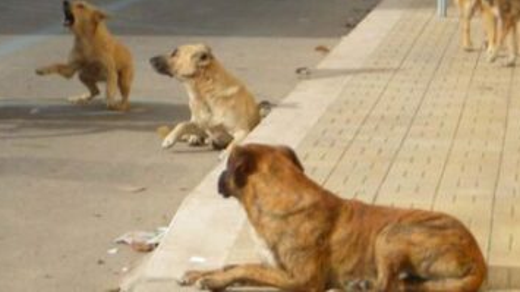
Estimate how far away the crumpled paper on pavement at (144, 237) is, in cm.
816.4
